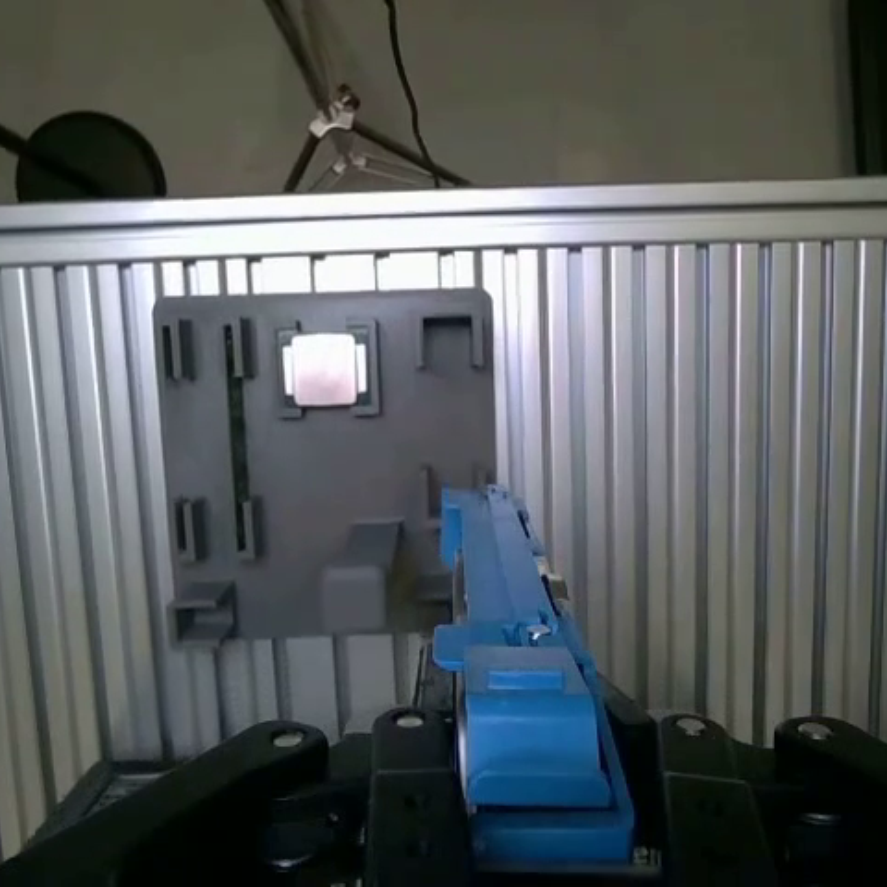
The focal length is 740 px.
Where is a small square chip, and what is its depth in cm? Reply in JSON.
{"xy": [322, 366], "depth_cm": 43.8}
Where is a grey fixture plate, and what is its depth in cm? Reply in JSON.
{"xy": [329, 472], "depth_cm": 45.6}
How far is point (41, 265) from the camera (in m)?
0.45
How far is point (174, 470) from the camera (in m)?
0.45
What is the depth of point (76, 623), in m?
0.46
